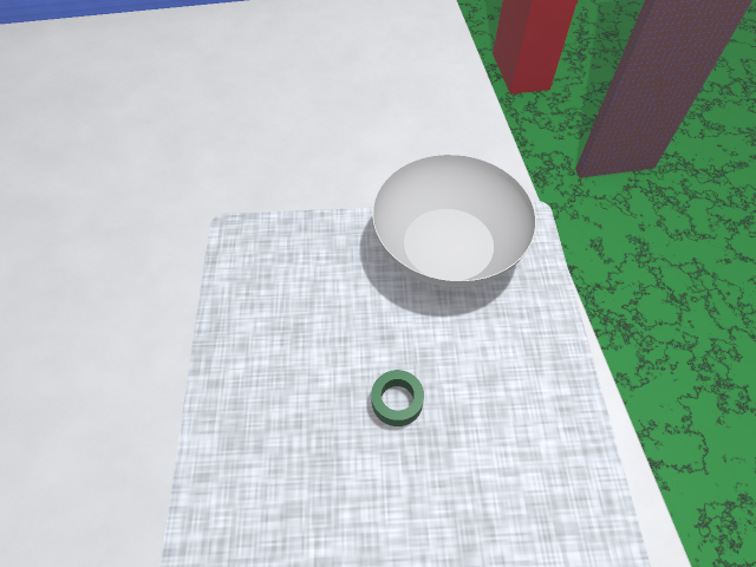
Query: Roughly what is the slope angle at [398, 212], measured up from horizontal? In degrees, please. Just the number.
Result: 50
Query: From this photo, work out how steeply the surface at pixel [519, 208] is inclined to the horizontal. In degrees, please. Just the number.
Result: 64
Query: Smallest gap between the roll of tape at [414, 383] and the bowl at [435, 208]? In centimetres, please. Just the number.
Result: 9.5
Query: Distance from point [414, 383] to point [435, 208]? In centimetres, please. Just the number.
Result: 23.6
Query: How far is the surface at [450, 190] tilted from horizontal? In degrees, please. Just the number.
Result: 50
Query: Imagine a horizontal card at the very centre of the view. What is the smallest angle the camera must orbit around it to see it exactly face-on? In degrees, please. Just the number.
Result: 32
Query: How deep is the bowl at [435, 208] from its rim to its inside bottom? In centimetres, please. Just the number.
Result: 5.6
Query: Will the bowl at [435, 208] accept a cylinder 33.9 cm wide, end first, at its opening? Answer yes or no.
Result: no
